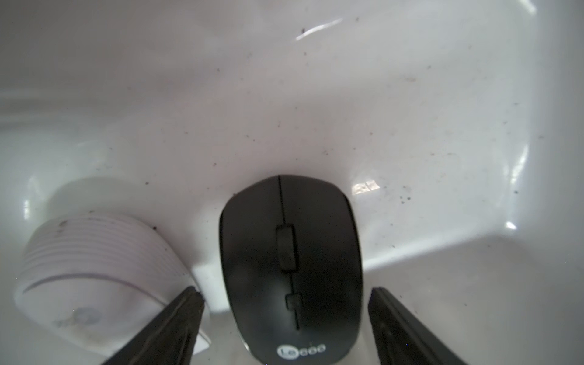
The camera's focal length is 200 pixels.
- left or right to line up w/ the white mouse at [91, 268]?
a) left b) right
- a)
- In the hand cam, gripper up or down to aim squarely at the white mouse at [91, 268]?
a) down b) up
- b)
